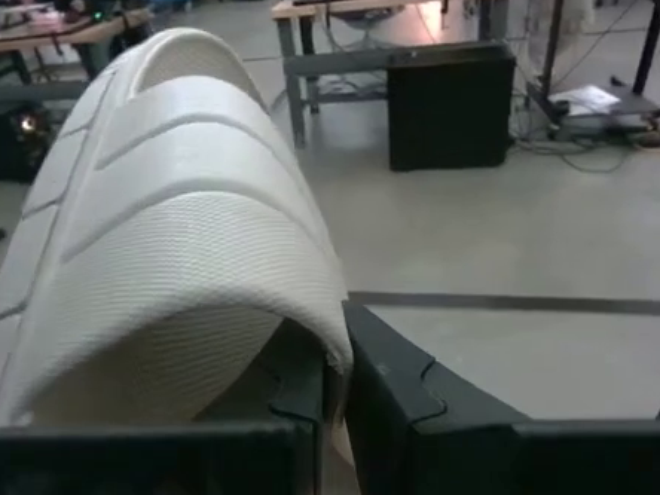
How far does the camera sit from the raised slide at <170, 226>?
The camera is separated from the raised slide at <170, 226> by 0.3 feet.

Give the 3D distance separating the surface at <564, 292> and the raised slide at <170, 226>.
In the real scene, the surface at <564, 292> and the raised slide at <170, 226> are separated by 6.6 feet, point to point.

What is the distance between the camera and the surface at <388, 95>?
From the look of it, the surface at <388, 95> is 8.2 feet from the camera.

